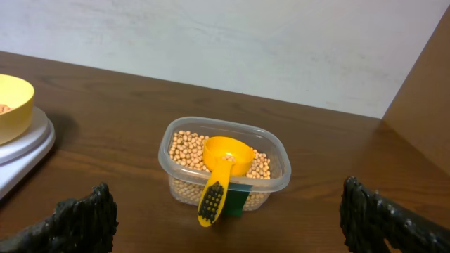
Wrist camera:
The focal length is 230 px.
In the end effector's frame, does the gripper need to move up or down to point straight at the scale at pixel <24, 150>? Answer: In the end effector's frame, the vertical direction toward the scale at pixel <24, 150> is down.
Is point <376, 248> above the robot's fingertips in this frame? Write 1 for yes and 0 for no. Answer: 0.
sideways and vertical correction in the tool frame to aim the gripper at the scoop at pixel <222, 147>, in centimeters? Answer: Move the gripper 0.2 centimeters left and 8.5 centimeters down.
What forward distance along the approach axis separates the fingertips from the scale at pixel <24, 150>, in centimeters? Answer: Estimated 15.7 centimeters.
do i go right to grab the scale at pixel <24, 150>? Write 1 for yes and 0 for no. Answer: 0
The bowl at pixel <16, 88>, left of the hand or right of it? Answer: Easy: left.
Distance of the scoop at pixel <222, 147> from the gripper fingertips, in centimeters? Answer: Around 21.7 centimeters to the scoop at pixel <222, 147>.
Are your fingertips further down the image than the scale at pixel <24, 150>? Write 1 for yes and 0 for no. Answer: 1.
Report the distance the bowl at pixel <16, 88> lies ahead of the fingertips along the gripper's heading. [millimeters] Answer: Approximately 212 millimeters.
